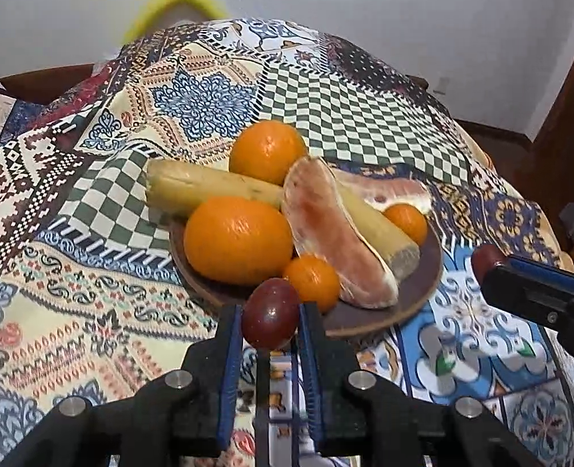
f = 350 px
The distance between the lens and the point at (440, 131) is 46 centimeters.
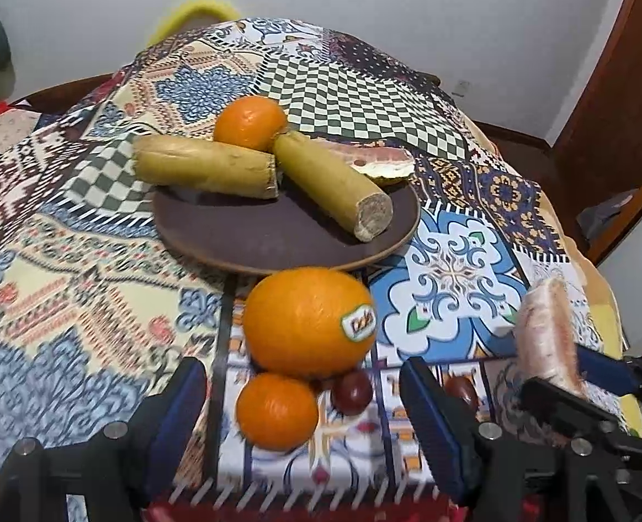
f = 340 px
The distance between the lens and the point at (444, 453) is 7 centimeters.
